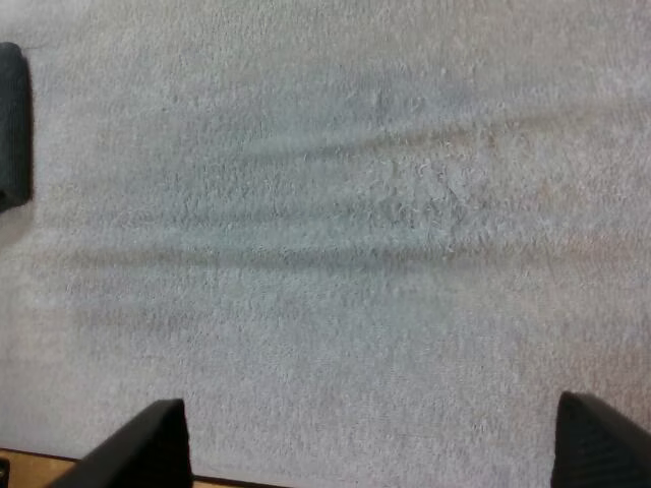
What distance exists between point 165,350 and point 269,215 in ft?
0.418

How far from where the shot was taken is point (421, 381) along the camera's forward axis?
0.348 meters

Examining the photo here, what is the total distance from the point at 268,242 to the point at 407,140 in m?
0.116

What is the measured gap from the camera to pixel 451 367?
1.116 feet

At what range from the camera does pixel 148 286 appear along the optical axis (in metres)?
0.468

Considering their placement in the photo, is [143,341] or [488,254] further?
[143,341]

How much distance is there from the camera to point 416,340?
35.3 cm

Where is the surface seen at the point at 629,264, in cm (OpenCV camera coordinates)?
(14.4, 0.6, 30.3)

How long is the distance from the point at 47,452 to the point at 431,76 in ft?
1.340

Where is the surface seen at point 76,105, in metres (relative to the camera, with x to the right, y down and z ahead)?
(-0.225, -0.130, 0.547)

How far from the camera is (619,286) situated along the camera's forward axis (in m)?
0.304

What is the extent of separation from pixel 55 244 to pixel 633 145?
44.8 centimetres

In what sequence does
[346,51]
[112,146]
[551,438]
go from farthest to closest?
1. [112,146]
2. [346,51]
3. [551,438]

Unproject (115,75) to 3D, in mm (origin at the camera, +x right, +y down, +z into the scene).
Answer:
(-184, -150, 527)

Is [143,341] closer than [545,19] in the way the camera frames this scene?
No

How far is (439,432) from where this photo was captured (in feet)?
1.112

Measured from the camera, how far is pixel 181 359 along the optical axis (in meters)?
0.441

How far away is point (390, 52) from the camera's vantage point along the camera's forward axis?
1.273ft

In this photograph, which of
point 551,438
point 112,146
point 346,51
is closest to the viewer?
point 551,438

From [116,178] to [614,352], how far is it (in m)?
0.388

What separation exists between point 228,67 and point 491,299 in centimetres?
26.1

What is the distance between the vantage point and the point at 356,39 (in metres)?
0.403
